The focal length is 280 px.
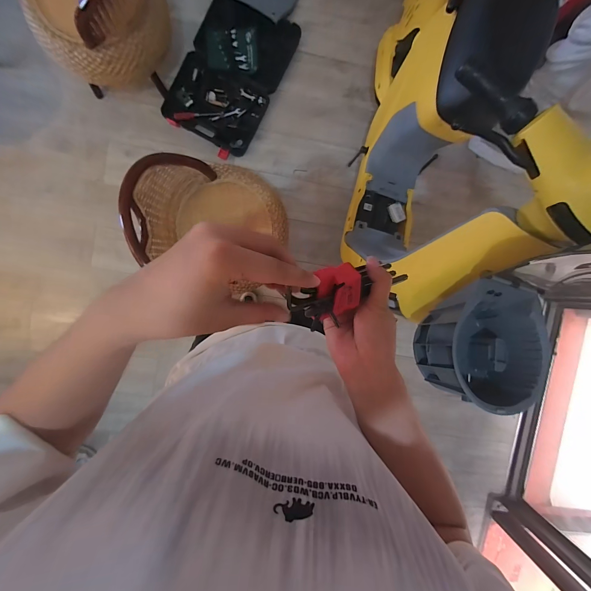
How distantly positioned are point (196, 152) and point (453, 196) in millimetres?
1257

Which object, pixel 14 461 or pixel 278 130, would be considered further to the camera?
pixel 278 130

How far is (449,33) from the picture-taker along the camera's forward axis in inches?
31.56

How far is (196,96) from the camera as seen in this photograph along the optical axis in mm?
1311

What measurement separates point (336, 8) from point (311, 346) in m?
1.710

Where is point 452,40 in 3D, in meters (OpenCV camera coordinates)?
(0.425, -0.685, 0.787)

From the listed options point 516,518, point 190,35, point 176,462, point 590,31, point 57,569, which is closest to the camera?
point 57,569

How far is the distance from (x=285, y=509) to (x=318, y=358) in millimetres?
206

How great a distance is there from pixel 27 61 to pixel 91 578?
2152mm

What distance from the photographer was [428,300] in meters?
0.750

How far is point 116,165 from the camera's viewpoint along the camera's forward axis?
1.390 m

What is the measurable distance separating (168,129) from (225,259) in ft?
4.561

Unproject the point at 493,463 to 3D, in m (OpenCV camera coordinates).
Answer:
(1.160, 0.985, 1.619)

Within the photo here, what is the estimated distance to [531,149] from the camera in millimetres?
479

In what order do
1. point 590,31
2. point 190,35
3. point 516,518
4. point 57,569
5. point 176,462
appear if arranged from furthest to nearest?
point 516,518 > point 190,35 > point 590,31 > point 176,462 > point 57,569

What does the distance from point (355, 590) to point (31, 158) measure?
1.746m

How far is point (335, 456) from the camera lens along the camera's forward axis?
0.261 metres

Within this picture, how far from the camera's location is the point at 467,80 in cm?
48.4

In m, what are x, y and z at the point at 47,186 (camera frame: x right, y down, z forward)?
(-1.091, -0.476, 1.282)

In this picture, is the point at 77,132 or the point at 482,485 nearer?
the point at 77,132

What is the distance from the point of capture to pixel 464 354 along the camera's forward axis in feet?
2.499

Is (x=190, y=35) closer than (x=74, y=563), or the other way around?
(x=74, y=563)

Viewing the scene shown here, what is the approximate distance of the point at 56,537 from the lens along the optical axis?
0.165 m
